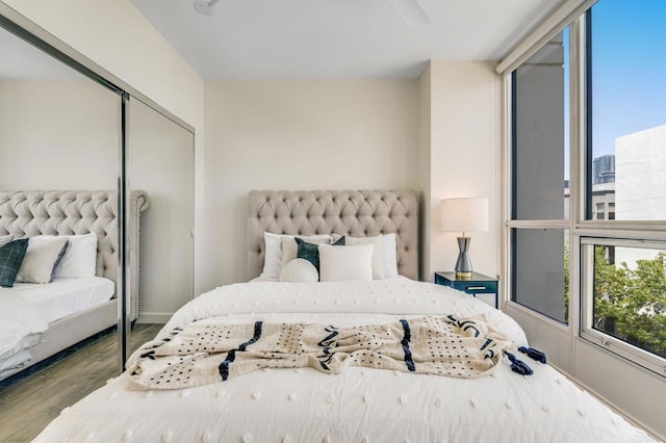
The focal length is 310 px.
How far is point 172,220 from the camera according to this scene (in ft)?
8.57

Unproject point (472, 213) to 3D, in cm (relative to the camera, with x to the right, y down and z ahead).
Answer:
(116, -6, 253)

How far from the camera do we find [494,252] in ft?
9.55

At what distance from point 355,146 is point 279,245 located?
1312mm

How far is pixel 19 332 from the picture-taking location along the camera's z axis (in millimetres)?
1343

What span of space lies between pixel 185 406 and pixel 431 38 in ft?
9.53

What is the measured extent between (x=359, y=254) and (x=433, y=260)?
0.87m

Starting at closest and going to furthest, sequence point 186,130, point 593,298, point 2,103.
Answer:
point 2,103, point 593,298, point 186,130

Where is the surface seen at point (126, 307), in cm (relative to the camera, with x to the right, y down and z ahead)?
(-138, 57, 204)

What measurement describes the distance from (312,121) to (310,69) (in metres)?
0.49

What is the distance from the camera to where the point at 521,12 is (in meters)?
2.21

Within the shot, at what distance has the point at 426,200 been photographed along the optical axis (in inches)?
117

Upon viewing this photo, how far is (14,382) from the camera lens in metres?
1.33

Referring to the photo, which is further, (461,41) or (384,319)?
(461,41)

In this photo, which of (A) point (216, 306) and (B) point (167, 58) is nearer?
(A) point (216, 306)

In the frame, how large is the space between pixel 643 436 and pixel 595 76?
208cm

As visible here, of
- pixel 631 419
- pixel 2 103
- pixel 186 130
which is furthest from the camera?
pixel 186 130

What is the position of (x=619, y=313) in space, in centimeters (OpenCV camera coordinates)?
(173, 56, 185)

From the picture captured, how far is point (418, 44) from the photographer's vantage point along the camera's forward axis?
2604 mm

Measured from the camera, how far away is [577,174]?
81.9 inches

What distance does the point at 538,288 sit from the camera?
257cm

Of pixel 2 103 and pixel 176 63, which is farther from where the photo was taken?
pixel 176 63

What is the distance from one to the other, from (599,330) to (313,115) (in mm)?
2910
